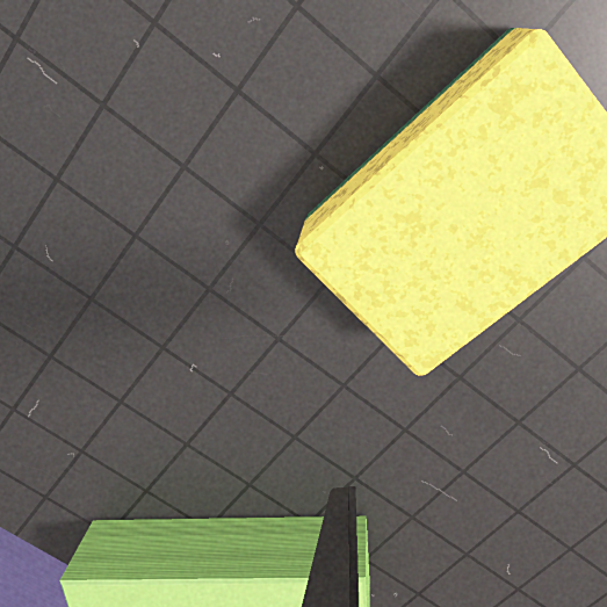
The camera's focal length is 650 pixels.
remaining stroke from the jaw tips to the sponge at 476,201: 9 cm.
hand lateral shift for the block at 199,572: Left: 9 cm.
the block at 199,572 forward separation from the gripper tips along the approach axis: 9 cm.
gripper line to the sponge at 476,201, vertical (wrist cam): Up: 3 cm.
